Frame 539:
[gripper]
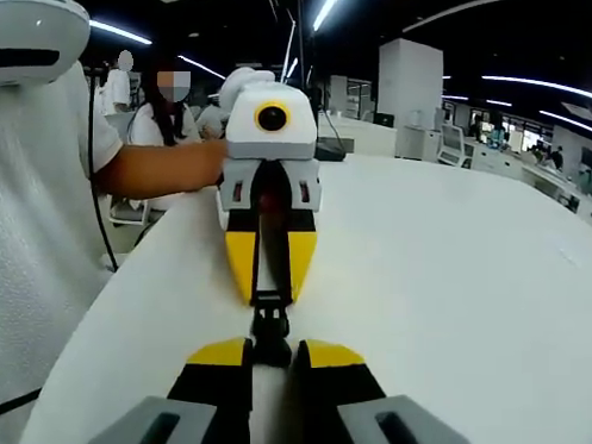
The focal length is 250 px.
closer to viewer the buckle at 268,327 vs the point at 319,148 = the buckle at 268,327
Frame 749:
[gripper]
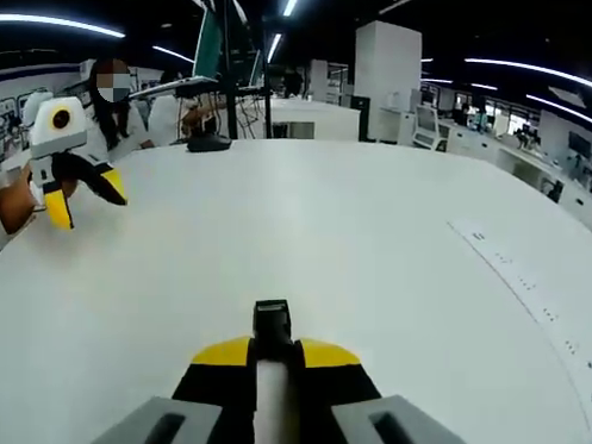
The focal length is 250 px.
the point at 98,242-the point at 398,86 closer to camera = the point at 98,242
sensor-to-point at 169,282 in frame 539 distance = 0.17 m
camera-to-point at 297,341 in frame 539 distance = 0.13 m
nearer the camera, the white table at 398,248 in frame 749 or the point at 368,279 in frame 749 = the point at 368,279 in frame 749
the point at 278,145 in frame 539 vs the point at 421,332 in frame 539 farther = the point at 278,145 in frame 539
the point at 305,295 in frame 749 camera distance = 0.16 m
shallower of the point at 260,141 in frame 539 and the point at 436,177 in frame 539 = the point at 260,141 in frame 539
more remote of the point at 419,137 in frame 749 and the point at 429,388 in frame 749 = the point at 419,137 in frame 749
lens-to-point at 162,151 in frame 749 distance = 0.54 m
